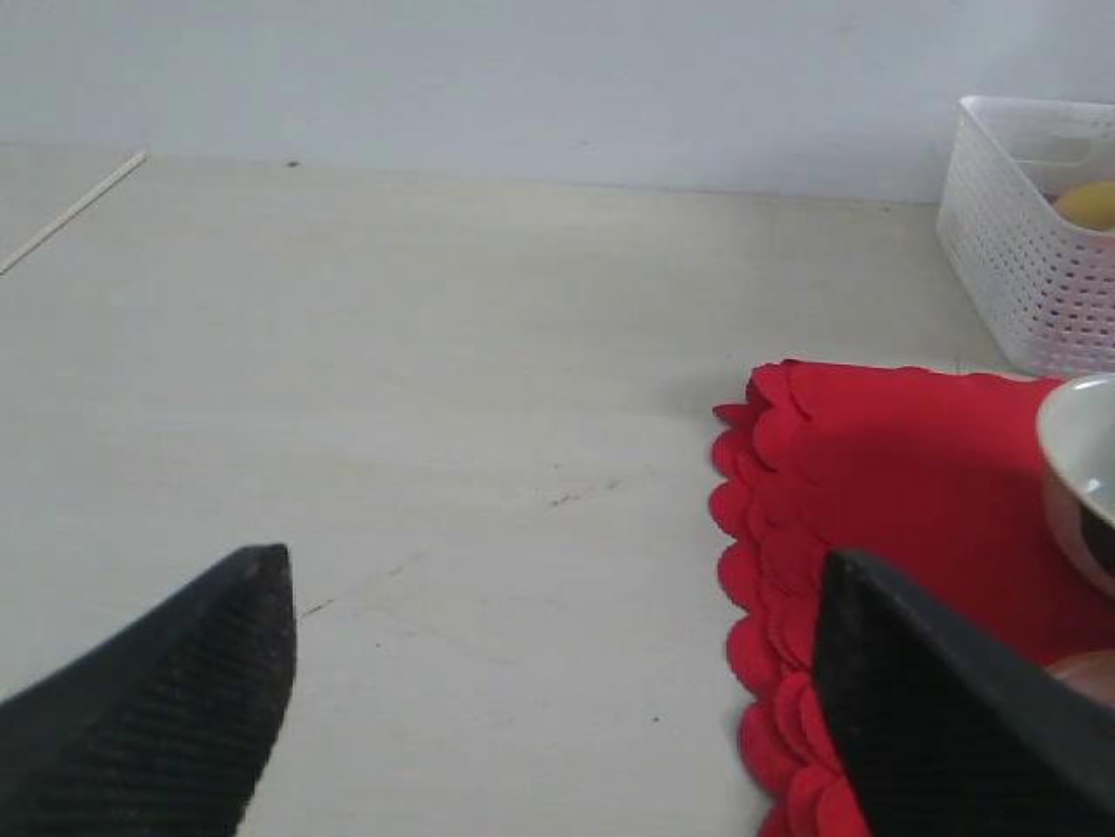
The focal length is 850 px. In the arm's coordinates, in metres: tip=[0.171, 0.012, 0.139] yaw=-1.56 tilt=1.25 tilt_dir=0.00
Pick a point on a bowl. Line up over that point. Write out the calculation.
Bowl: at (1077, 410)
Spot straight below the gripper: below the image
Gap right in the image ~ 0.208 m
Gap up in the image ~ 0.186 m
Image right, in the arm's axes = (cos(yaw), sin(yaw)) = (cos(-1.56), sin(-1.56)) = (0.011, -1.000)
Image up, in the arm's axes = (-sin(yaw), cos(yaw)) = (1.000, 0.011)
Move = gap right * image right + gap up * image up = 0.208 * (0.011, -1.000) + 0.186 * (1.000, 0.011) = (0.188, -0.206) m
Target = tip + move = (0.171, 0.012) + (0.188, -0.206) = (0.359, -0.194) m
Length of the move = sqrt(0.188**2 + (-0.206)**2) = 0.279 m
Lined up before the move (within 0.02 m)? 0.279 >= 0.02, so no
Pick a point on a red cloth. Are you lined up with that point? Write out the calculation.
Red cloth: at (912, 466)
Spot straight below the gripper: below the image
Gap right in the image ~ 0.157 m
Gap up in the image ~ 0.193 m
Image right, in the arm's axes = (cos(yaw), sin(yaw)) = (cos(-1.56), sin(-1.56)) = (0.011, -1.000)
Image up, in the arm's axes = (-sin(yaw), cos(yaw)) = (1.000, 0.011)
Move = gap right * image right + gap up * image up = 0.157 * (0.011, -1.000) + 0.193 * (1.000, 0.011) = (0.195, -0.155) m
Target = tip + move = (0.171, 0.012) + (0.195, -0.155) = (0.366, -0.143) m
Length of the move = sqrt(0.195**2 + (-0.155)**2) = 0.249 m
Lined up (within 0.02 m)? 0.249 >= 0.02, so no
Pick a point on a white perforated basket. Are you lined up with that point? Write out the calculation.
White perforated basket: at (1035, 271)
Spot straight below the gripper: below the image
Gap right in the image ~ 0.233 m
Gap up in the image ~ 0.286 m
Image right, in the arm's axes = (cos(yaw), sin(yaw)) = (cos(-1.56), sin(-1.56)) = (0.011, -1.000)
Image up, in the arm's axes = (-sin(yaw), cos(yaw)) = (1.000, 0.011)
Move = gap right * image right + gap up * image up = 0.233 * (0.011, -1.000) + 0.286 * (1.000, 0.011) = (0.289, -0.230) m
Target = tip + move = (0.171, 0.012) + (0.289, -0.230) = (0.460, -0.218) m
Length of the move = sqrt(0.289**2 + (-0.230)**2) = 0.369 m
Lined up (within 0.02 m)? 0.369 >= 0.02, so no
